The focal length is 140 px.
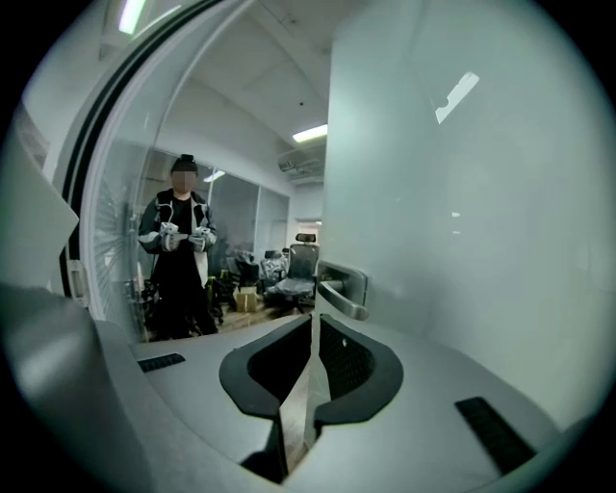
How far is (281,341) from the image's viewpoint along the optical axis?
0.07 meters

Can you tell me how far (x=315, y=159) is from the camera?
285.9 centimetres

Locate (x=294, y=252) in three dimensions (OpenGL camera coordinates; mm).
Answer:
(-219, -111, -1900)

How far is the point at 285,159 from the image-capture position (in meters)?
2.98

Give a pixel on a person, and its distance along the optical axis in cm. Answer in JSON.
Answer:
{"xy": [181, 259], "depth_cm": 70.4}

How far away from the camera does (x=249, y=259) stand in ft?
6.38

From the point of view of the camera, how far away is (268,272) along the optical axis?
6.673 feet

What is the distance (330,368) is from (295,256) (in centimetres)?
182.8

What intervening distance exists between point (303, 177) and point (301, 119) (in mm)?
1317

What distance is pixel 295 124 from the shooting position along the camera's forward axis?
7.825 ft

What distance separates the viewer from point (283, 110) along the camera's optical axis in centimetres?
206.6

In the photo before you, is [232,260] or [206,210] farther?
[232,260]

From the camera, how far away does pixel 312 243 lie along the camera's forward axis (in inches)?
80.37

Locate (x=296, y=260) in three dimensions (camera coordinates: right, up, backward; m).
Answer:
(-0.180, -0.211, -1.883)

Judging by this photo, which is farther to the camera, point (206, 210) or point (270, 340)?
point (206, 210)

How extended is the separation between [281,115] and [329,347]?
10.853 ft

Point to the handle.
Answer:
(339,298)

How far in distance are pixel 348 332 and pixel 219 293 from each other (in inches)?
72.83
